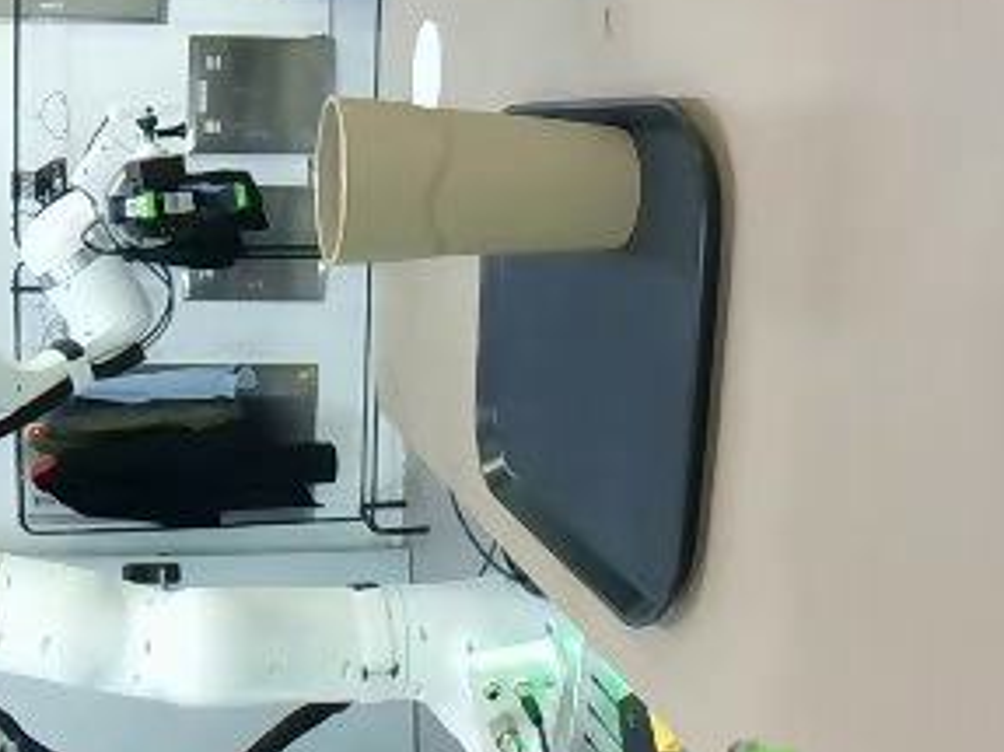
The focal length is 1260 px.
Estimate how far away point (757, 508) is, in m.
0.526
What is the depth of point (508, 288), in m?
0.849
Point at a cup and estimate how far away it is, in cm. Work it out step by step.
Location: (411, 183)
Opposite edges: (477, 113), (477, 253)
Span in the image = 253 - 113 = 140 px
Actual span ≈ 7.0 cm
Depth = focal length × actual span / span in the image = 1260 × 7.0 / 140 = 63.0 cm
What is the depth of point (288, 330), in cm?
443.2
